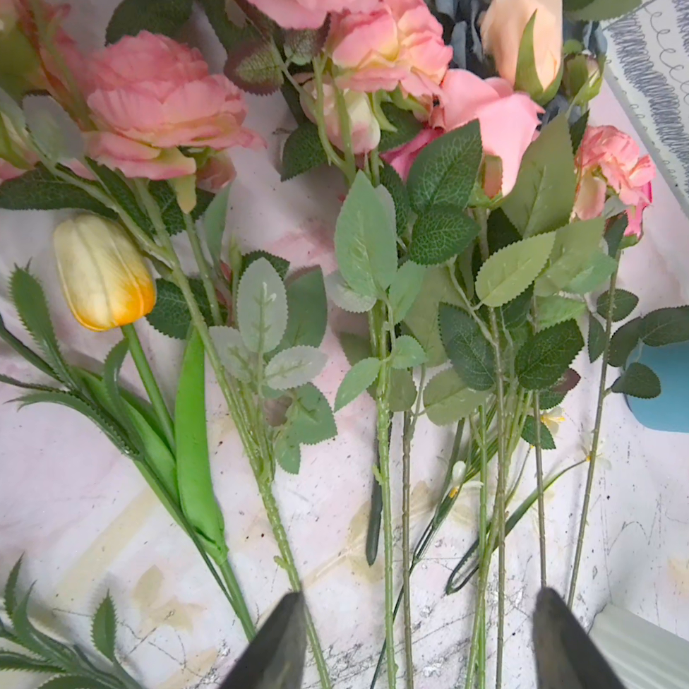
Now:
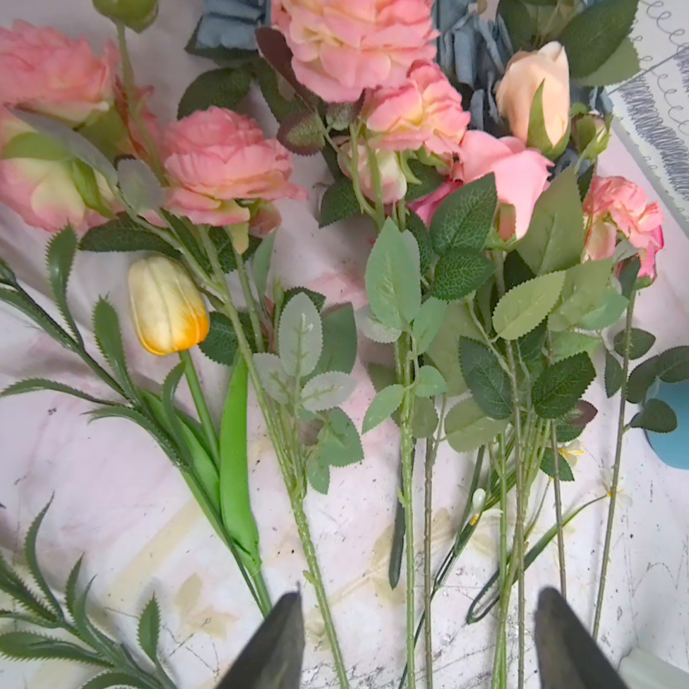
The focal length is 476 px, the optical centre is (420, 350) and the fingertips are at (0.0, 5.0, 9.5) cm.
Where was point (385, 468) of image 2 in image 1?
[360, 443]
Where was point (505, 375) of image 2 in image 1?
[487, 343]
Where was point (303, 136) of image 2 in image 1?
[257, 71]
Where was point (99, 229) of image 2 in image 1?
[15, 182]
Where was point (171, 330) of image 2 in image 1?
[109, 302]
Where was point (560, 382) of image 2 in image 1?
[545, 352]
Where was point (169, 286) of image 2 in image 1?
[103, 251]
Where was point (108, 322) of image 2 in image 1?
[30, 295]
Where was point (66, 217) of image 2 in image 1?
out of view
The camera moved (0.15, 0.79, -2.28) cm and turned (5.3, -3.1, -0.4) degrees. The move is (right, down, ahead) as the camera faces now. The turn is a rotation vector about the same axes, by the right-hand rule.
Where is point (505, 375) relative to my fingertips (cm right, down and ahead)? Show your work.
Same point in image 1: (487, 343)
Lens distortion: small, but non-square pixels can throw off triangulation
Depth by eye ≈ 30.6 cm
Right of the camera = (x - centre x) × depth / focal length = (505 - 420) × 30.6 / 476 = 5.5 cm
Down from the camera = (y - centre y) × depth / focal length = (375 - 350) × 30.6 / 476 = 1.6 cm
Offset = (right, down, depth) - fingertips = (5.5, 1.6, 30.6) - (0.0, 5.0, 9.5) = (5.5, -3.4, 21.1) cm
Would closing now pinch that exact spot? no
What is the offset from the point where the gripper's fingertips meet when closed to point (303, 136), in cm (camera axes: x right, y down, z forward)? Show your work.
Same point in image 1: (257, 71)
Lens distortion: small
Corrected for the turn = (257, 71) rotated by (-5.3, 3.1, 0.4) degrees = (294, 130)
Disparity in x = 294 - 303 = -9 px, too small to triangulate
Depth by eye ≈ 22.2 cm
Right of the camera ≈ -5.4 cm
Down from the camera ≈ -9.3 cm
Offset = (right, down, depth) - fingertips = (-5.4, -9.3, 22.2) - (0.0, 5.0, 9.5) = (-5.4, -14.3, 12.7) cm
Would closing now pinch that exact spot? no
